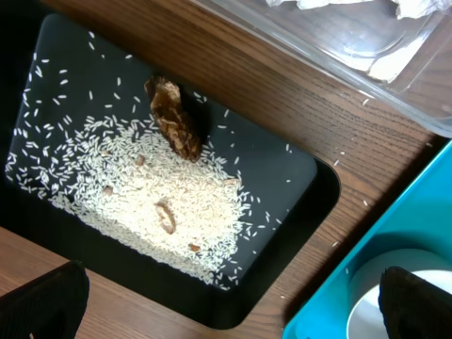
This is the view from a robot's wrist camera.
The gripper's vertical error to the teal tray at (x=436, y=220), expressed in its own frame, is 82 millimetres down.
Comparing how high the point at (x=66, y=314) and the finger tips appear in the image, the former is lower.
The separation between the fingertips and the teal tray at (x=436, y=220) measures 241 millimetres.
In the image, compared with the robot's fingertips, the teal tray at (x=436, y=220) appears higher.
